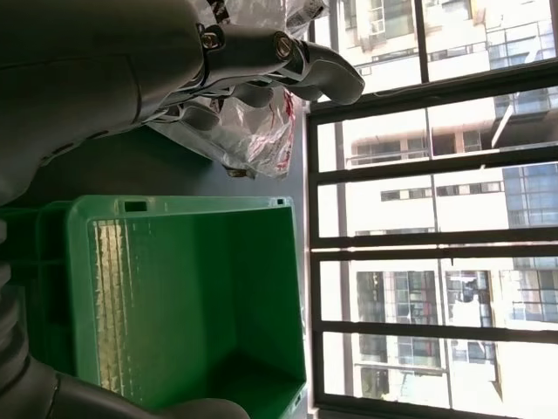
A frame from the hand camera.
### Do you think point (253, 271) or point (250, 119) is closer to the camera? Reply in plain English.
It's point (250, 119).

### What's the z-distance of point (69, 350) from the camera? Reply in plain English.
It's roughly 0.220 m from the lens.

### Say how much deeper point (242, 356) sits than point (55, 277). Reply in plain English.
It's 0.380 m farther away.

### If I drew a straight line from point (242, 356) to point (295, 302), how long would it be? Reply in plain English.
The distance is about 0.134 m.

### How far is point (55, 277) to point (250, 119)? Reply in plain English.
Looks like 0.344 m.

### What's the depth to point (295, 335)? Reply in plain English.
Around 0.571 m.

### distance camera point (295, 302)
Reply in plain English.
0.568 m or so.

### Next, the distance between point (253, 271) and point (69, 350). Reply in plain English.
Somewhere around 0.382 m.

